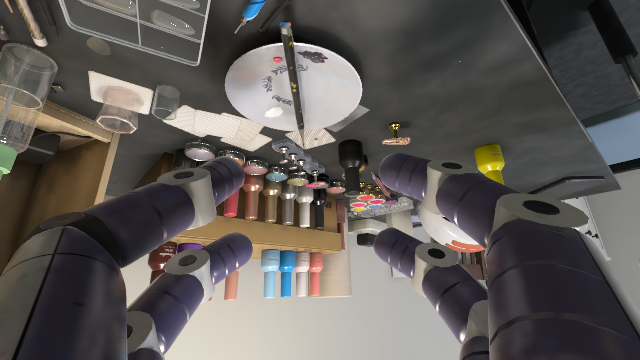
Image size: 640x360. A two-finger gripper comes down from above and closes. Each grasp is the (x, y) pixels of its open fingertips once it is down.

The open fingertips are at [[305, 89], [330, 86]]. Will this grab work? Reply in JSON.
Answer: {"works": false, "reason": "finger_hits_object"}

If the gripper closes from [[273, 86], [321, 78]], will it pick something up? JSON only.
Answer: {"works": true}

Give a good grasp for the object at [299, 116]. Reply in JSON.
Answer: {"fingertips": [[281, 87], [312, 86]]}

